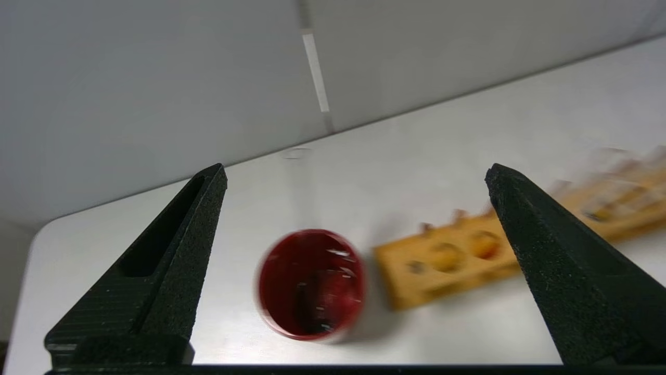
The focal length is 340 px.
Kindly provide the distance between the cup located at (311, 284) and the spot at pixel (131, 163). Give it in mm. 252 millimeters
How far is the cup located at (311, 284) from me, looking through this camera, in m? 0.329 meters
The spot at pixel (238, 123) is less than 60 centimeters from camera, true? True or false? true
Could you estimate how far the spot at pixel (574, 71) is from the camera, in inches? 16.5 inches
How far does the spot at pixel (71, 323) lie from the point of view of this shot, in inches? 2.5 inches
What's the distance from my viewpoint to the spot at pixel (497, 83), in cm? 42.7 centimeters
